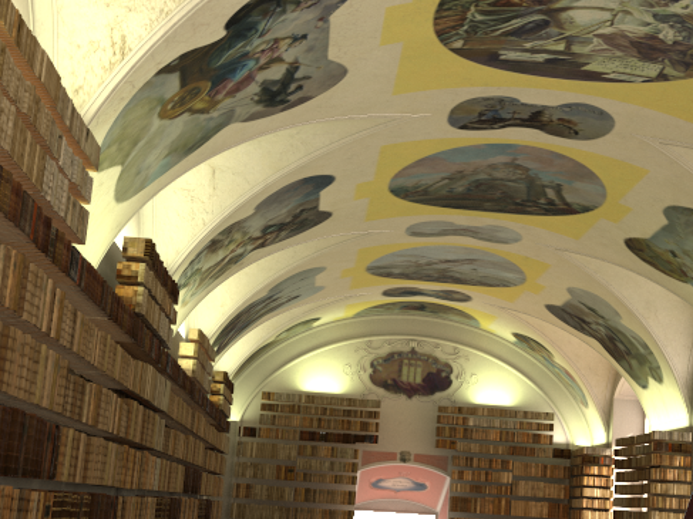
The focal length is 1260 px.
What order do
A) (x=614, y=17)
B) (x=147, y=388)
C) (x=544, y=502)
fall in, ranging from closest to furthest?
(x=614, y=17) → (x=147, y=388) → (x=544, y=502)

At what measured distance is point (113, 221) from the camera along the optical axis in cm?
1481

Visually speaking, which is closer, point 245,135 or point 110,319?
point 110,319

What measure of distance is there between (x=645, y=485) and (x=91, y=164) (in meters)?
19.2

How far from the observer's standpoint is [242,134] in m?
16.1

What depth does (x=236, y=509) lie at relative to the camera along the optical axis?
35514 millimetres

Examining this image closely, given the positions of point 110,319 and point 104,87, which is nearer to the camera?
point 104,87

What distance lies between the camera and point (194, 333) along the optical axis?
23.4 metres

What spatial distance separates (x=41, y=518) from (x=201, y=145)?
5945 millimetres

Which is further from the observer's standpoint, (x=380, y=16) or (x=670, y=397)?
(x=670, y=397)

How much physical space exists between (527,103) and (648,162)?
2.64 m

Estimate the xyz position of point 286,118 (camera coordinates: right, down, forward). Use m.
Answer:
(-0.76, -1.82, 16.41)

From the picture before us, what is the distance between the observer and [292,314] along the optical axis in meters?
34.2

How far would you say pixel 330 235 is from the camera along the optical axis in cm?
2495

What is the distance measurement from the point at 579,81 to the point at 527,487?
839 inches

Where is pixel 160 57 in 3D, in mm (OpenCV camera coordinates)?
(-1754, -1915, 12123)

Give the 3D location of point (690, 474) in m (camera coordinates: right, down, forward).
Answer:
(7.60, 4.75, 27.40)

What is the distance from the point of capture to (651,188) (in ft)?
66.0

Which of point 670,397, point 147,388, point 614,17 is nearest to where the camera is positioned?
point 614,17

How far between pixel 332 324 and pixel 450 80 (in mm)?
21220

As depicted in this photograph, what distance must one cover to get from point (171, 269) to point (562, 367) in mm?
18792

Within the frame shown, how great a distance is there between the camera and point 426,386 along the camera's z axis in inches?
1462

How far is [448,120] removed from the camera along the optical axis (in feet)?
60.4
